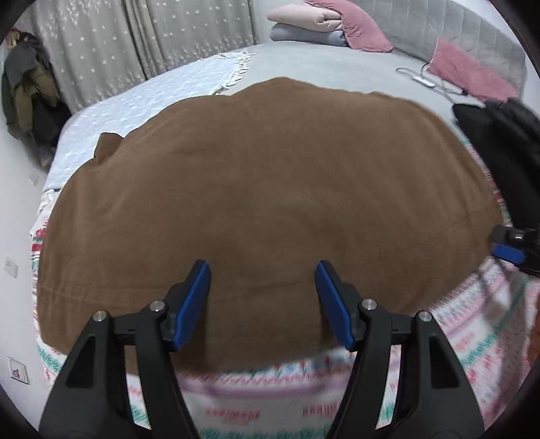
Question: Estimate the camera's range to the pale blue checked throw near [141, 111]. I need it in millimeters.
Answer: ~457 millimeters

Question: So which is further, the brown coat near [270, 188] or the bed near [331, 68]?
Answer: The bed

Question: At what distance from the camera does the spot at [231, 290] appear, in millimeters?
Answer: ~115 millimeters

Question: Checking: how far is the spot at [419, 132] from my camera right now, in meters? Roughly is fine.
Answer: ~0.19 meters

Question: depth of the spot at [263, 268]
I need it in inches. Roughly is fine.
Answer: ~5 inches

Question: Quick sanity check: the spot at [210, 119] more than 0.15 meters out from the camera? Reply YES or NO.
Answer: YES

